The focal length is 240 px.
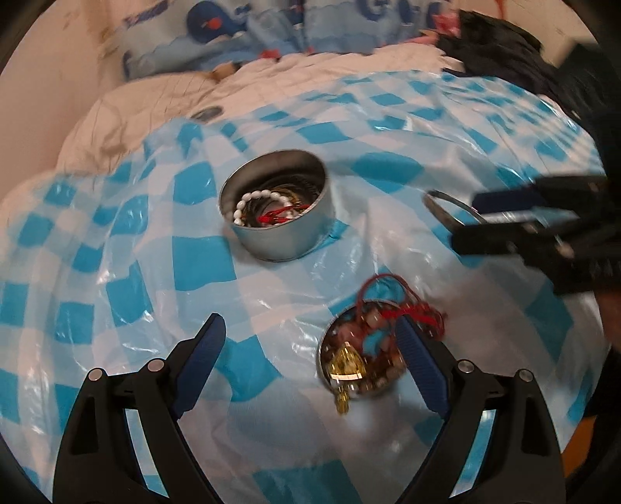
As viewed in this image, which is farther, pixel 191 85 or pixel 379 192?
pixel 191 85

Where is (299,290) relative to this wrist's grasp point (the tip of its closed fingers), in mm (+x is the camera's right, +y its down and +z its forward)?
(-7, -5, 56)

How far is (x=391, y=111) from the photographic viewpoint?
1.122 feet

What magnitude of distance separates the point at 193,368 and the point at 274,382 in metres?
0.066

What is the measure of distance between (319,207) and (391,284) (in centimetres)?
8.1

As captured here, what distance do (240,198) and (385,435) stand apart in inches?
9.23

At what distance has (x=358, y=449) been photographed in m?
0.097

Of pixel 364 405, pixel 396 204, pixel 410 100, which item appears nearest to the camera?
pixel 364 405

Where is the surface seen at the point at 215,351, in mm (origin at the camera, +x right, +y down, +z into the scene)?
(-42, 45, 97)

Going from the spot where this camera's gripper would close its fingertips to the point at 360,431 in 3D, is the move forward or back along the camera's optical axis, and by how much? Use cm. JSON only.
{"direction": "back", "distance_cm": 2.4}

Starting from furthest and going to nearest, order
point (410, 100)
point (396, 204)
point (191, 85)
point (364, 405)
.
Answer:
point (191, 85) > point (410, 100) > point (396, 204) > point (364, 405)

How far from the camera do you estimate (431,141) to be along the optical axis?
0.733ft

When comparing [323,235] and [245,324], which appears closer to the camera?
[245,324]

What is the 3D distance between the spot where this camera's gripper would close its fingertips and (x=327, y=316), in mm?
42

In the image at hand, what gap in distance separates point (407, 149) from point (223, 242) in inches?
8.59

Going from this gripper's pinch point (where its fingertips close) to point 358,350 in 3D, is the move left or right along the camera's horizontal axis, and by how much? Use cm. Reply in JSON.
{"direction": "right", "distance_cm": 3.2}

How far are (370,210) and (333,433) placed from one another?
17.3 cm

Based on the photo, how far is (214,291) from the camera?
0.605 ft

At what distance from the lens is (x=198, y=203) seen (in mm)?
243

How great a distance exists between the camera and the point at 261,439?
0.330ft

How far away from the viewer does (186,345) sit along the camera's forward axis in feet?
0.273

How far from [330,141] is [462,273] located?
20.6 centimetres

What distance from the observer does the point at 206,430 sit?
0.105m

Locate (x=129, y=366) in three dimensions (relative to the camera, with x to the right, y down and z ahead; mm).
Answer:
(-166, 106, 156)

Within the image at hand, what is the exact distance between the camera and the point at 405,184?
0.741 ft

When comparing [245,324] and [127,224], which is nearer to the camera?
[245,324]

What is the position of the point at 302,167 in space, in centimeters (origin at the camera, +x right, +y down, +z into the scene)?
(-0.6, -8.5, 22.9)
